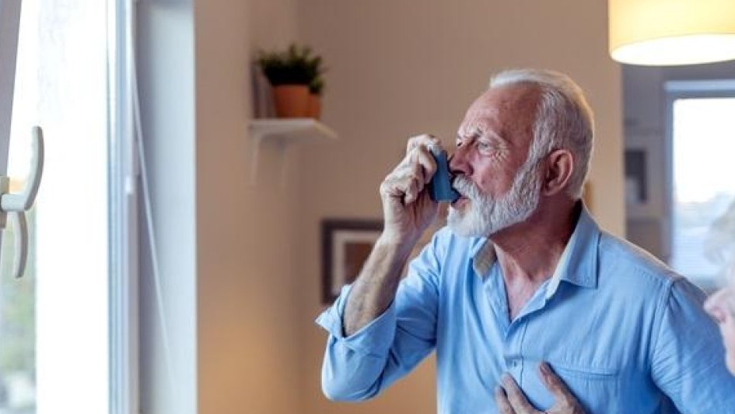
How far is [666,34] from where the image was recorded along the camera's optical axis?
184 centimetres

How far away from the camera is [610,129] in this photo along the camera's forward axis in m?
2.86

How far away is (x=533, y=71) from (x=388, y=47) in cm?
176

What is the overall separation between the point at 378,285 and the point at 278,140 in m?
1.42

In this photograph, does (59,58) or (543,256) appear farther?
(59,58)

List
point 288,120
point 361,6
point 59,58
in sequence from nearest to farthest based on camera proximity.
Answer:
1. point 59,58
2. point 288,120
3. point 361,6

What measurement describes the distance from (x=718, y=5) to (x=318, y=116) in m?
1.16

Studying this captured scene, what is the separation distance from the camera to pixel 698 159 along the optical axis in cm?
533

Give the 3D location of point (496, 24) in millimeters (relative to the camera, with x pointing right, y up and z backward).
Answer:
(455, 643, -2911)

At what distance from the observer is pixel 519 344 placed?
123 cm

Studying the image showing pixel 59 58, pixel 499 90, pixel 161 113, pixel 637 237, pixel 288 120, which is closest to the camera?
pixel 499 90

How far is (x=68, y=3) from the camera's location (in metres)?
1.61

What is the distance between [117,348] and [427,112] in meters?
1.52

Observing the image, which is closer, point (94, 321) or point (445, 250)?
point (445, 250)

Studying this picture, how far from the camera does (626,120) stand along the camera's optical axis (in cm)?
491

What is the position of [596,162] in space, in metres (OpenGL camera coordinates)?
(0.79, 0.15, -2.87)

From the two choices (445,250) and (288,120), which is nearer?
(445,250)

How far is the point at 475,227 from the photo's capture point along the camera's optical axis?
121 cm

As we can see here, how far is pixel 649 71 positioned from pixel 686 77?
2.17 ft

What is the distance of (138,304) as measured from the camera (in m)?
1.87

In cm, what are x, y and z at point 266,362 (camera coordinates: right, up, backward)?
(-30, -47, -248)

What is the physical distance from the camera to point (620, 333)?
3.82 ft

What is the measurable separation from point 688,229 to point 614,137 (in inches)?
111
